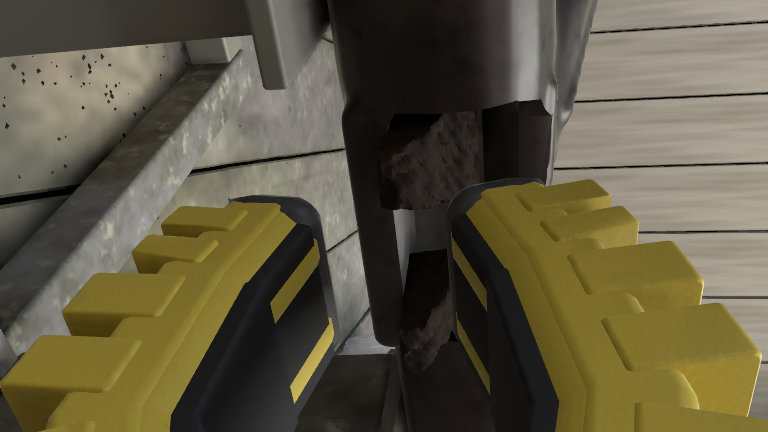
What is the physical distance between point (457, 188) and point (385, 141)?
23 millimetres

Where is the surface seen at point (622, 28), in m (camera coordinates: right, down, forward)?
(0.524, -0.412, 1.527)

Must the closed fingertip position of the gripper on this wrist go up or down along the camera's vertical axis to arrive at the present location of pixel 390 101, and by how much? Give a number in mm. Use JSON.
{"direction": "up", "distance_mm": 38}

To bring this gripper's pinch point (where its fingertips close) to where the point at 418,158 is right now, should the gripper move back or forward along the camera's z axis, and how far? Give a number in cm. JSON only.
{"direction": "forward", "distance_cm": 2.7}

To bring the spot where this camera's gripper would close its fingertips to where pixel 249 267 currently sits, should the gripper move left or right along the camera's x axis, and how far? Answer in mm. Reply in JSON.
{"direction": "left", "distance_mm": 21}

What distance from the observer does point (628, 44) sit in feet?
5.017

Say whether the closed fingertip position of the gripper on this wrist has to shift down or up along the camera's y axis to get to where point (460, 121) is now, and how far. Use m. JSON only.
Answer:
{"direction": "up", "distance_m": 0.035}

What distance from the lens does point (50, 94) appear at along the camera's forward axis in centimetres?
34.7

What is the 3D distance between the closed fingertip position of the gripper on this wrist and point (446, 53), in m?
0.052

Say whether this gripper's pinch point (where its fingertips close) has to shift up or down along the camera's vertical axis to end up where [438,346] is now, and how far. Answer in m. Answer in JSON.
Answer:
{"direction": "down", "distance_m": 0.019}

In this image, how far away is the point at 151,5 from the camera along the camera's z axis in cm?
15.3

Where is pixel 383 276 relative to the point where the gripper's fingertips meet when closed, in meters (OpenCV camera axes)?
(-0.001, 0.001, 0.054)

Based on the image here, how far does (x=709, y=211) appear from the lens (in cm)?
154.5

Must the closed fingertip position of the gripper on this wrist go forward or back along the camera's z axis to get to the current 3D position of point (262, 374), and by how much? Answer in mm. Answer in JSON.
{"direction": "back", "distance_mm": 18}

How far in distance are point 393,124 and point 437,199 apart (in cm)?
1.9

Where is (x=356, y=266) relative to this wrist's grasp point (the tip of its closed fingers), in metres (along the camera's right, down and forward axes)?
(-0.041, 0.061, 0.911)

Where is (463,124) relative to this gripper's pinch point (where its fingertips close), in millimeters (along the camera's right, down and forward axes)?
(17, -35, 39)

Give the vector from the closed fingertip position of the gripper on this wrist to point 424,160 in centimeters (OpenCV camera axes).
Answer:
(0.8, -2.6, 2.8)

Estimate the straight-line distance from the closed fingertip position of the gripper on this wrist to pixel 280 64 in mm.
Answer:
47

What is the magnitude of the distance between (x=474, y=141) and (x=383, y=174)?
0.030 meters
